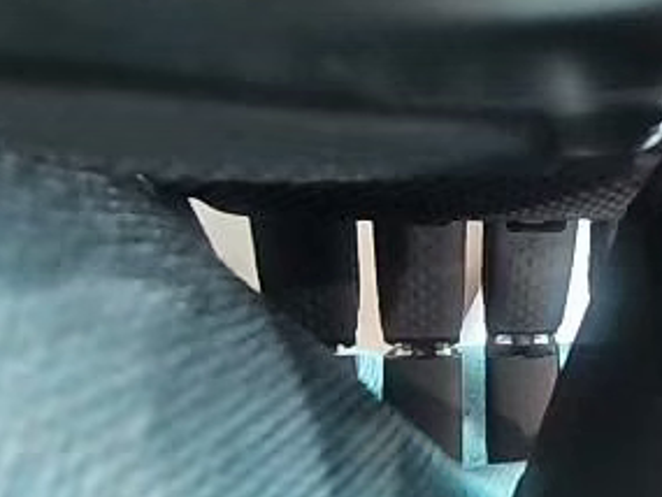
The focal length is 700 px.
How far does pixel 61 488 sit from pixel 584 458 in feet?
0.211

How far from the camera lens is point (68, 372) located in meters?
0.099

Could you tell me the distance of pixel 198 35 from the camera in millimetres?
64

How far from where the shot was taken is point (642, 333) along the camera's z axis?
0.216 feet

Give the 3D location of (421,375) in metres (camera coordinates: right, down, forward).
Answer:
(0.017, 0.025, 0.136)

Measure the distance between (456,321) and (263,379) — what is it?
1.58 inches

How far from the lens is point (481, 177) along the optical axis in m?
0.076

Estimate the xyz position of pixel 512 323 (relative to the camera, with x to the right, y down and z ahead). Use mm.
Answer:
(35, 15, 133)

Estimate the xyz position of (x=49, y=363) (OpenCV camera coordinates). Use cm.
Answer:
(-3.3, 1.5, 9.7)

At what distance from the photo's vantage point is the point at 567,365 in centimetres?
8.3

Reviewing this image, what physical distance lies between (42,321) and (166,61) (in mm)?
46

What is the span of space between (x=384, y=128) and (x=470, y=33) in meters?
0.013

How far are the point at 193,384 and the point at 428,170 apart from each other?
0.051 metres

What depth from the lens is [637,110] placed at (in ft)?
0.197

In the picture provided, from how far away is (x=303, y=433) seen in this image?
107 millimetres

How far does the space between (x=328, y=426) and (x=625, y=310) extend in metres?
0.053

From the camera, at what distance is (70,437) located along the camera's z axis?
9.8 cm

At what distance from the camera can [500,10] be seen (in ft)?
0.184
